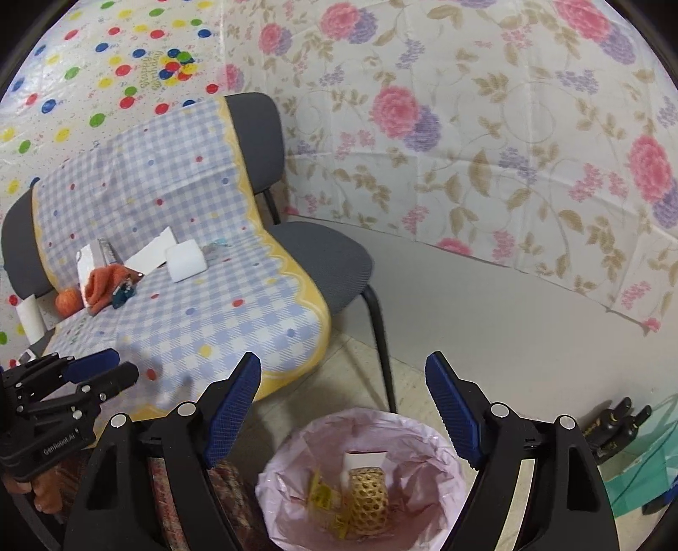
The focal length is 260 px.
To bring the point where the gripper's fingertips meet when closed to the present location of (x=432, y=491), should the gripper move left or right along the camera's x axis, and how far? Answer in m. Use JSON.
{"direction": "right", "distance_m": 0.131}

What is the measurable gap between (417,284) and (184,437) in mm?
592

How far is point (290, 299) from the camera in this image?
31.1cm

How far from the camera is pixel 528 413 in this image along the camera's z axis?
0.526 metres

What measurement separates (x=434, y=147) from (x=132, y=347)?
1.883 feet

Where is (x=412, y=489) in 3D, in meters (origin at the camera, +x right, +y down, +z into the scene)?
(0.122, 0.344, 0.338)

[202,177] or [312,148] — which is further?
[312,148]

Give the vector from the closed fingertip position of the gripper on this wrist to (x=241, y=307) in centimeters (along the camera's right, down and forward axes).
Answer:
(-12.5, -1.3, 17.5)

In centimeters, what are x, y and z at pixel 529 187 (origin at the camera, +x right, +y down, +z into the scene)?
(31.5, -16.9, 33.0)

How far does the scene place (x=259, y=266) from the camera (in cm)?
39.3

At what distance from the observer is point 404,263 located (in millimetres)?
597

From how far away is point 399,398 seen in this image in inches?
26.80

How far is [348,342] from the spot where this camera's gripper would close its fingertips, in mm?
778

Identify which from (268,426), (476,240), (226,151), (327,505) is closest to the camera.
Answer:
(327,505)

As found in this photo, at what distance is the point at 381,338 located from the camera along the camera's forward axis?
1.316ft

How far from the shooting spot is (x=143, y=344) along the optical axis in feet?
0.824

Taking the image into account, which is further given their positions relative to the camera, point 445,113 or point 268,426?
point 268,426

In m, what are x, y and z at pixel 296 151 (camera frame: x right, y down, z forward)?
(-0.125, -0.374, 0.638)

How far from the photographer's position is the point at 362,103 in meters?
0.445

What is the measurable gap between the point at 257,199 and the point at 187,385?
0.466m

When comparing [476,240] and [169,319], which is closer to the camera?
[169,319]

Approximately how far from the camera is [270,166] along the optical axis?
0.546 metres

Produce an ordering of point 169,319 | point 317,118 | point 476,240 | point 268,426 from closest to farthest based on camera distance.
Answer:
point 169,319, point 476,240, point 317,118, point 268,426

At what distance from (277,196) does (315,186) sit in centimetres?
18.3

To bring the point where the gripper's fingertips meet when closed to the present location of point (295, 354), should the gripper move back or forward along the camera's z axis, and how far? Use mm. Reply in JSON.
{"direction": "forward", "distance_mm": 162}

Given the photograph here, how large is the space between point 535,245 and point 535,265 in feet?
0.126

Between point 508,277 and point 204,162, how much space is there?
684 millimetres
